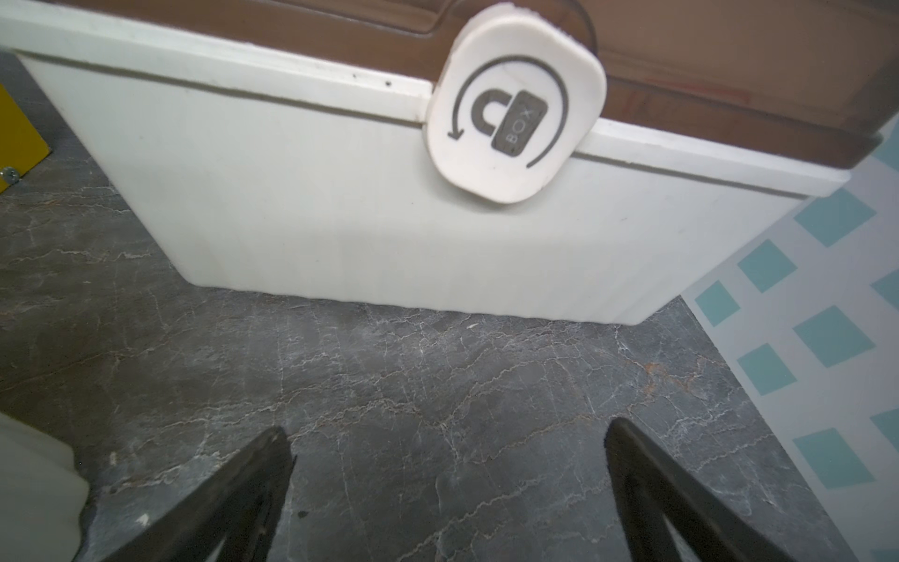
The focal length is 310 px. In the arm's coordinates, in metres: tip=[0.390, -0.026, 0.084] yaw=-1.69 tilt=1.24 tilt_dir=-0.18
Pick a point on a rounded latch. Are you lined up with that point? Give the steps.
Rounded latch: at (515, 107)
Going straight down, the gripper lands at: (415, 503)
Offset right in the picture ≈ 0.011 m
Offset up in the picture ≈ 0.078 m
Picture right, in the arm's axes = (cos(yaw), sin(yaw)) = (cos(-1.69), sin(-1.69)) = (-0.119, -0.993)
Picture up, in the arm's axes = (-sin(yaw), cos(yaw)) = (0.993, -0.119)
Move = offset right × picture right + offset up × picture up = 0.011 × (-0.119, -0.993) + 0.078 × (0.993, -0.119) = (0.076, -0.020) m
Target = tip + move = (0.390, -0.026) + (0.076, -0.020) = (0.466, -0.046) m
Distance to move = √(0.076² + (-0.020)²) = 0.079 m
Lined up (within 0.02 m)? 0.079 ≥ 0.02, so no
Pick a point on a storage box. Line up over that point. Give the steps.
Storage box: at (339, 218)
Going straight down, the gripper lands at: (415, 503)
Offset right in the picture ≈ -0.051 m
Offset up in the picture ≈ 0.088 m
Picture right, in the arm's axes = (cos(yaw), sin(yaw)) = (cos(-1.69), sin(-1.69)) = (-0.119, -0.993)
Picture up, in the arm's axes = (-sin(yaw), cos(yaw)) = (0.993, -0.119)
Move = offset right × picture right + offset up × picture up = -0.051 × (-0.119, -0.993) + 0.088 × (0.993, -0.119) = (0.093, 0.040) m
Target = tip + move = (0.390, -0.026) + (0.093, 0.040) = (0.483, 0.014) m
Distance to move = √(0.093² + 0.040²) = 0.101 m
Lined up to begin with (within 0.02 m)? 0.101 ≥ 0.02, so no
